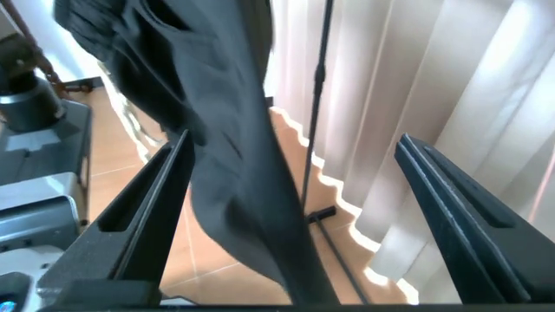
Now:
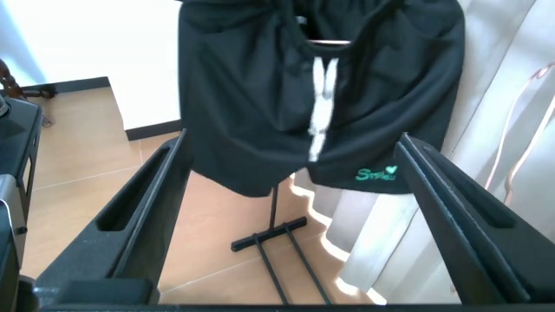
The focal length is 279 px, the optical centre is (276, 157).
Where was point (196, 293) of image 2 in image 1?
[229, 278]
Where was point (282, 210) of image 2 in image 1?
[311, 199]
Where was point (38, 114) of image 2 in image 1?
[89, 115]
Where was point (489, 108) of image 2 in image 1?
[538, 97]
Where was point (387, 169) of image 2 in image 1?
hidden
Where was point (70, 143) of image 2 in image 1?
[109, 135]
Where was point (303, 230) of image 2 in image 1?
[332, 220]
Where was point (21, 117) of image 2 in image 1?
[76, 118]
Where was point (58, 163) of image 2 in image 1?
[99, 154]
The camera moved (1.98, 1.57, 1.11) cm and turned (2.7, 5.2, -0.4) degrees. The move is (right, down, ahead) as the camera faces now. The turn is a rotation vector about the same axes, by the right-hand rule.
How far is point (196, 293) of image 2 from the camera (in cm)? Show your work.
Same point in image 1: (229, 278)
Lens distortion: small
Corrected for the turn = (229, 278) rotated by (-2.7, -5.2, 0.4) degrees = (200, 296)
Disparity in x = 200 − 196 = 4 px, too small to triangulate
Depth ≈ 120.0 cm
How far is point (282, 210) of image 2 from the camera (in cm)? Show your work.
Same point in image 1: (311, 199)
Lens distortion: small
Corrected for the turn = (311, 199) rotated by (-2.7, -5.2, 0.4) degrees = (285, 212)
Disparity in x = 285 − 282 = 3 px, too small to triangulate
Depth ≈ 159.0 cm
